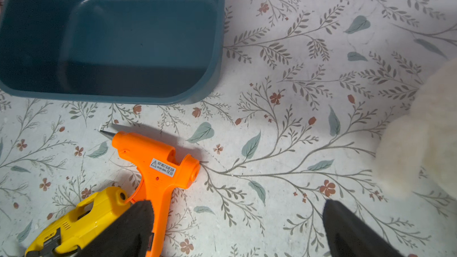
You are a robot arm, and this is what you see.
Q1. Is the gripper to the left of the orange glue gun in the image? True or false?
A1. false

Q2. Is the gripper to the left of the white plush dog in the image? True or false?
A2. true

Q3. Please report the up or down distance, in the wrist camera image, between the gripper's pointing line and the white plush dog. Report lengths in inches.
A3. up by 0.3

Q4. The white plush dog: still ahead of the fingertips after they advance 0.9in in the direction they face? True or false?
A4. true

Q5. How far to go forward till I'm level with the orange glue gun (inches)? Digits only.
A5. 3.4

